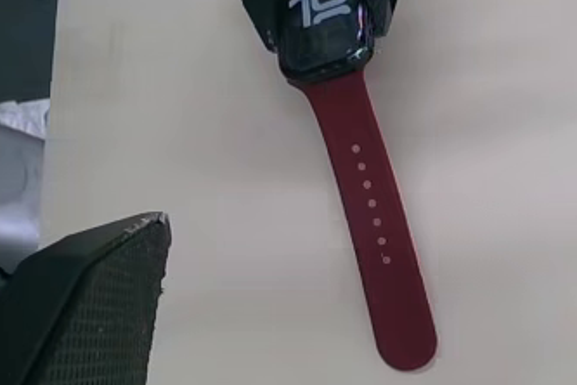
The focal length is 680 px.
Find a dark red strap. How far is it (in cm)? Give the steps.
Location: (406, 339)
Endpoints: (330, 80), (418, 368)
Size in pixels = sqrt((418 - 330)**2 + (368 - 80)**2) = 301 px
Actual size ~ 9.9 cm
Depth = focal length * actual size / size in pixels = 680 * 9.9 / 301 = 22.4 cm
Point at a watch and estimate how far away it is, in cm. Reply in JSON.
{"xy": [324, 30], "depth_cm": 22.2}
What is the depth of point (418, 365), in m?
0.223
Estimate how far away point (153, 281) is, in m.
0.096
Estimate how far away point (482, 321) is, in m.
0.231
